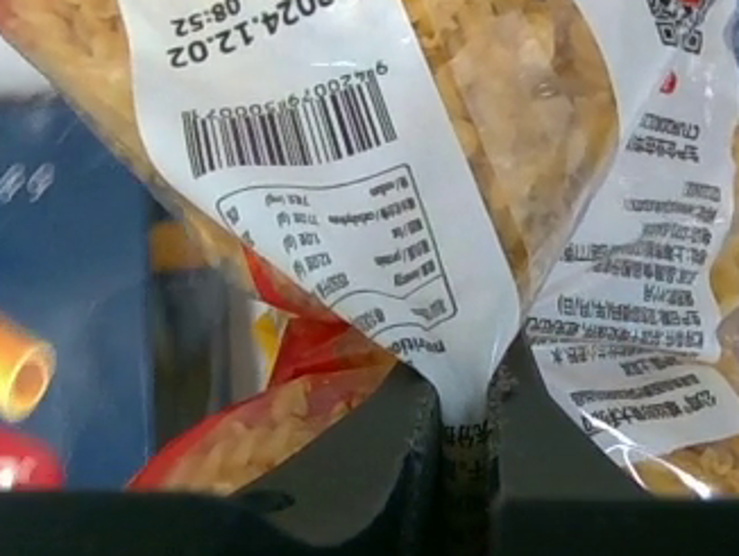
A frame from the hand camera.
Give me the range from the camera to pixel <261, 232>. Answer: About 5.4 in
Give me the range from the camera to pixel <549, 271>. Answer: About 5.4 in
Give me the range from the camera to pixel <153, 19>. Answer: About 6.2 in
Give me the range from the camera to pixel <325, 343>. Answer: About 5.5 in
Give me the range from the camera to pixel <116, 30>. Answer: About 6.2 in
